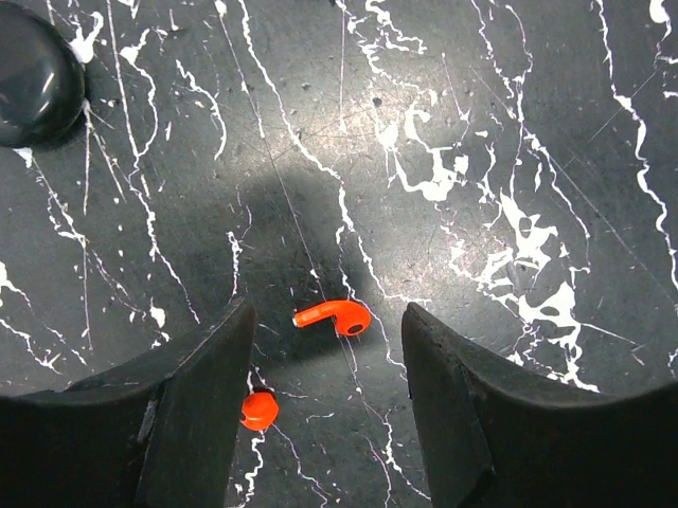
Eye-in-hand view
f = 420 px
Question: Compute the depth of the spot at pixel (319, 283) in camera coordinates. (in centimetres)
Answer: 18.2 centimetres

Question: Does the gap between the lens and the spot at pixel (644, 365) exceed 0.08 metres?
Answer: Yes

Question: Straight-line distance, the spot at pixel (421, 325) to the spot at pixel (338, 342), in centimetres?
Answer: 7.7 centimetres

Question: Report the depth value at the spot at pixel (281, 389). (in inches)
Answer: 7.5 inches

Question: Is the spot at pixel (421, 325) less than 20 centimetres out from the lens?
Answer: Yes

